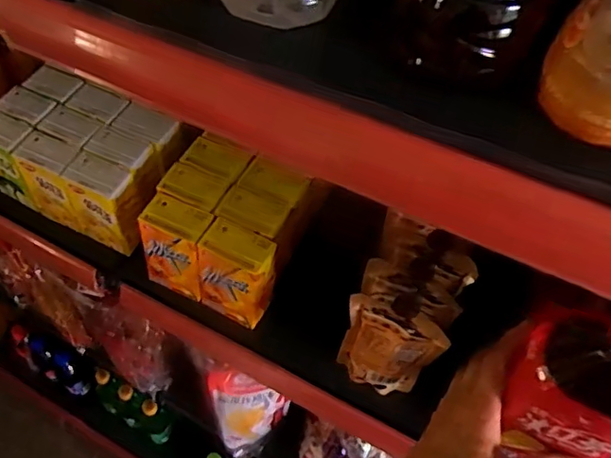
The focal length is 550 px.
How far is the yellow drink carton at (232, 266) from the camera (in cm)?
55.0
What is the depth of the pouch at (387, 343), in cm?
49.0
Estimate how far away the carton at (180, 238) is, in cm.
57.5
